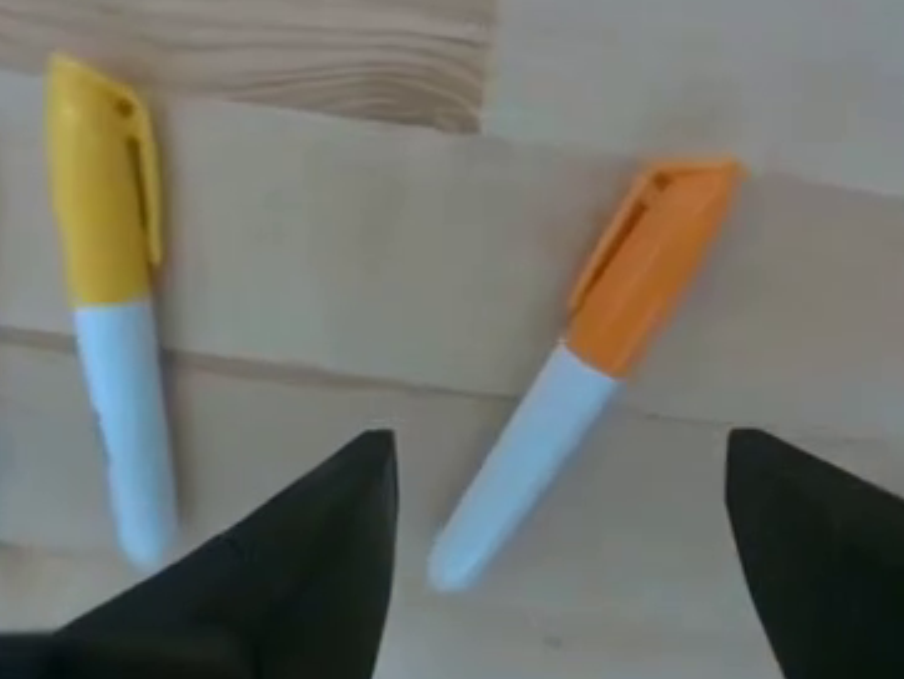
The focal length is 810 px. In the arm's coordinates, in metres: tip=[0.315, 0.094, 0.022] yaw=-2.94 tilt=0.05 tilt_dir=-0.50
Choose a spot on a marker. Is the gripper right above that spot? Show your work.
Marker: at (658, 238)
Going straight down, the gripper lands at: (555, 382)
Offset right in the picture ~ 0.015 m
Offset up in the picture ~ 0.023 m
Picture right, in the arm's axes = (cos(yaw), sin(yaw)) = (cos(-2.94), sin(-2.94)) = (-0.980, -0.200)
Picture up, in the arm's axes = (-sin(yaw), cos(yaw)) = (0.200, -0.980)
Move = offset right * picture right + offset up * picture up = 0.015 * (-0.980, -0.200) + 0.023 * (0.200, -0.980) = (-0.010, -0.026) m
New position = tip + move = (0.315, 0.094) + (-0.010, -0.026) = (0.305, 0.068) m
Length of the move = sqrt((-0.010)**2 + (-0.026)**2) = 0.028 m
Lined up (within 0.02 m)? 0.028 >= 0.02, so no
